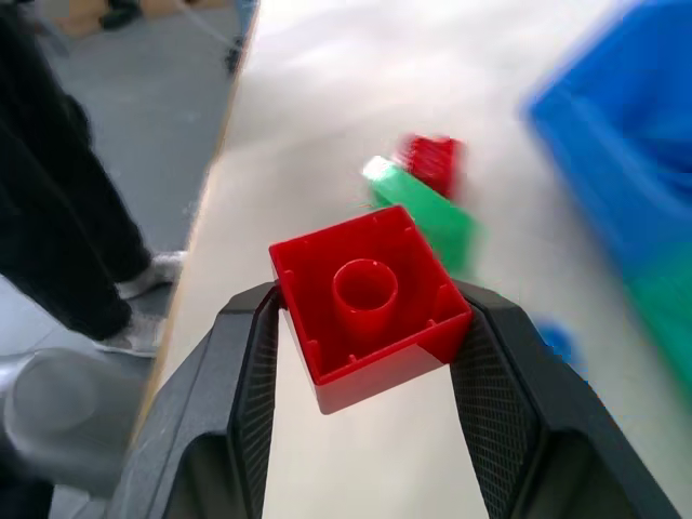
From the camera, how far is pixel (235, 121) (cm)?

about 31 centimetres

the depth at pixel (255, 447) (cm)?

about 7 centimetres

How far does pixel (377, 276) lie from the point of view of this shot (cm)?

about 9 centimetres

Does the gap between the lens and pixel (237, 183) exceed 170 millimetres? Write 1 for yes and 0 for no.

1

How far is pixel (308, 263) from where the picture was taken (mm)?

about 96 millimetres

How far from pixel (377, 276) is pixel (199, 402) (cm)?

about 4 centimetres

